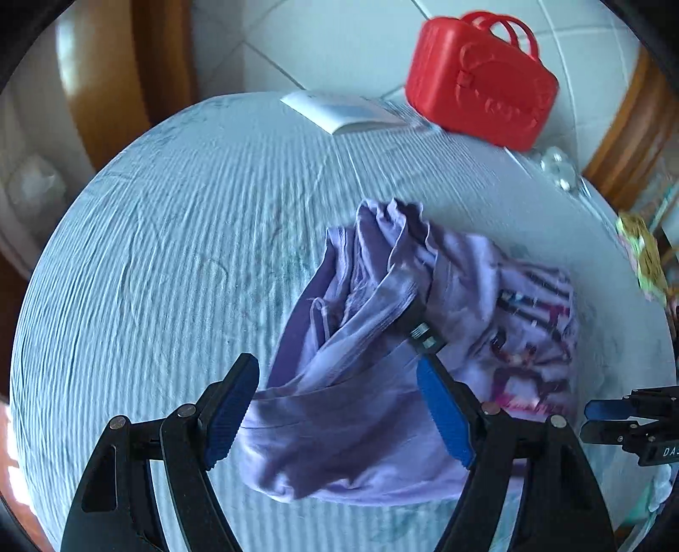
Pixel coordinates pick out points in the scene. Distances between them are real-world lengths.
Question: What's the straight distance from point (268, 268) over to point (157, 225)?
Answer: About 5.7 inches

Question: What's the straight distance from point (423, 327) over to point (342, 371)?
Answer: About 2.2 inches

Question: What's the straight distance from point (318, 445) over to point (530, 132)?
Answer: About 24.7 inches

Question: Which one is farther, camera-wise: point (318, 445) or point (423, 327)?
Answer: Point (423, 327)

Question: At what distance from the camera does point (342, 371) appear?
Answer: About 5.4 inches

